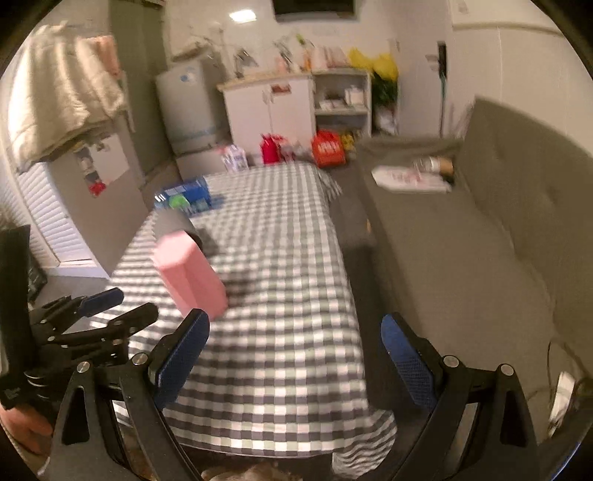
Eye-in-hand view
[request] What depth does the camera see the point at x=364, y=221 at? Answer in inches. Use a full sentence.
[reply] The z-distance from the camera to the point at x=364, y=221 is 48.4 inches.
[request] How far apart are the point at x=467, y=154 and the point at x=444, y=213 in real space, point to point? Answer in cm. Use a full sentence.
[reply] The Euclidean distance from the point at x=467, y=154 to the point at x=444, y=213 measures 39.6 centimeters.
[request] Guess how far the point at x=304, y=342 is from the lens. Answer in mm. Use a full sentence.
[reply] Looking through the camera, the point at x=304, y=342 is about 222 millimeters away.
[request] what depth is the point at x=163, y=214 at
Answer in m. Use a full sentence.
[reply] The point at x=163, y=214 appears at a camera distance of 0.324 meters.
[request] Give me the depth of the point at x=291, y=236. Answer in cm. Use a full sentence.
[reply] The point at x=291, y=236 sits 35.1 centimeters from the camera.
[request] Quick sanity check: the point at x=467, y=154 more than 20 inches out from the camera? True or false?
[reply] True.
